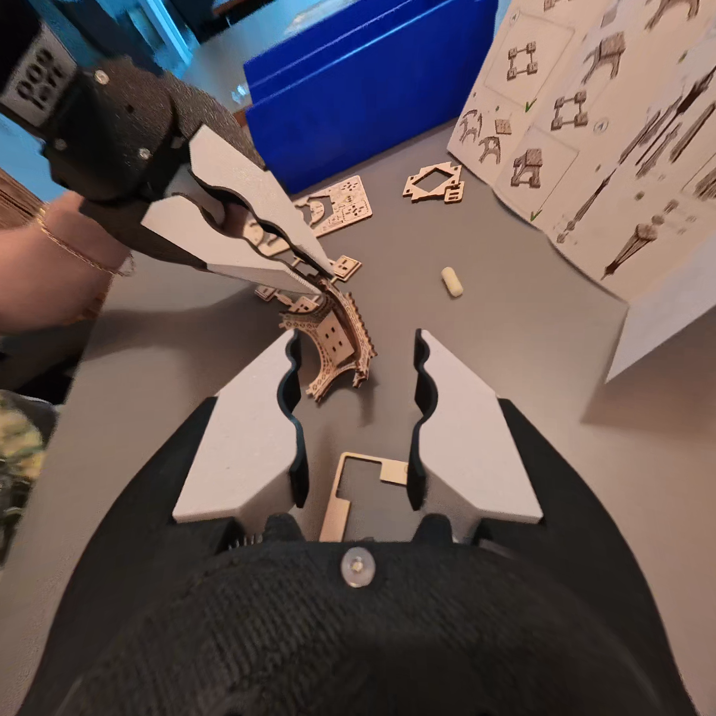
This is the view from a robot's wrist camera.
### Tell me if pixel [182, 174] is beyond 30 centimetres from the camera.
A) No
B) Yes
A)

### I want to know how far pixel [358, 223] is from the camera.
A) 20.7 centimetres
B) 32.6 centimetres
B)

### What depth would a depth sensor at the camera report for pixel [64, 134]?
A) 15.4 centimetres
B) 24.9 centimetres
A)

### Please give distance of pixel [426, 135] from pixel [358, 223].
A) 16.4 centimetres
B) 11.4 centimetres
C) 23.5 centimetres
D) 33.8 centimetres
A)

### Quick one: depth of pixel [426, 135]?
A) 373.2 centimetres
B) 173.5 centimetres
C) 80.7 centimetres
D) 37.5 centimetres
D)

### From the camera's point of view, which is nearer: pixel [5, 128] or pixel [81, 68]?
A) pixel [5, 128]
B) pixel [81, 68]
B)

